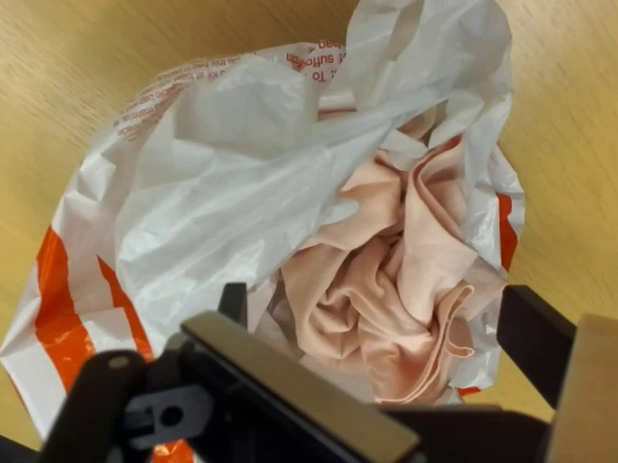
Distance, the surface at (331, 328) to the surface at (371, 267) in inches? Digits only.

1.8

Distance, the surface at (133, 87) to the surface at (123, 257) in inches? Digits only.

6.5

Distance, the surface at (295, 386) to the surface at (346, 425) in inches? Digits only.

0.5

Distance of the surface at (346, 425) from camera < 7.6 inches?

yep

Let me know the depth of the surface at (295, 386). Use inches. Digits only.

3.5

